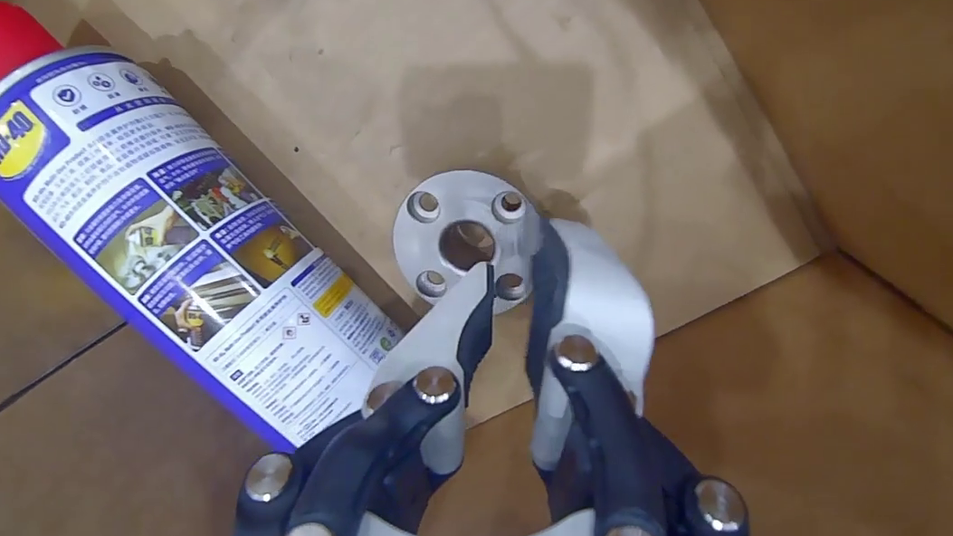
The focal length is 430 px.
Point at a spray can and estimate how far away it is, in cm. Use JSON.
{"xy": [76, 138], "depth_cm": 11.9}
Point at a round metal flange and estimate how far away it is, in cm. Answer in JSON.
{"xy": [458, 221], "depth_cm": 16.5}
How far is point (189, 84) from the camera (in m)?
0.17
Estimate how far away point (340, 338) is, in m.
0.15
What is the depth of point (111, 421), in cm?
13.7
